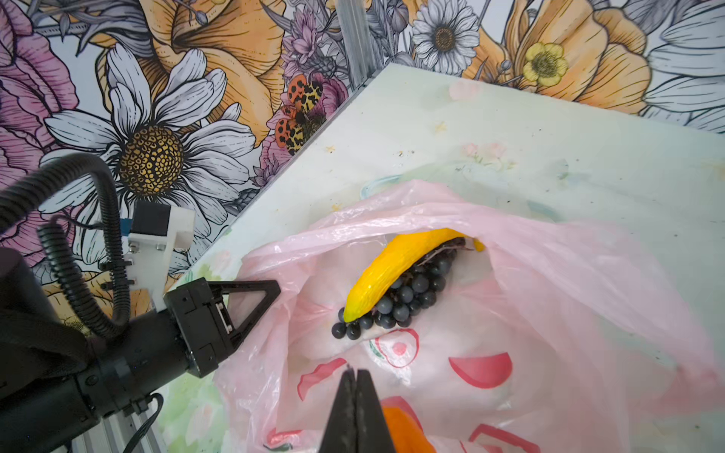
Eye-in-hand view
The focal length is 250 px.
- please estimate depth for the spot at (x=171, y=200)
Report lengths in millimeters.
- The spot at (x=171, y=200) sits about 427 mm away.
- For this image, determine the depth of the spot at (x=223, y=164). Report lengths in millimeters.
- It's 461 mm away.
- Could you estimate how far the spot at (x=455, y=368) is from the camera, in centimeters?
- It's about 26.9 cm away.
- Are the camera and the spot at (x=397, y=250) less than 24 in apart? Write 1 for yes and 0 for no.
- 1
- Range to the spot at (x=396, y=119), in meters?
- The spot at (x=396, y=119) sits about 0.467 m away.
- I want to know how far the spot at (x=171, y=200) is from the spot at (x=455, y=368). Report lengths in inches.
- Around 19.0 in.
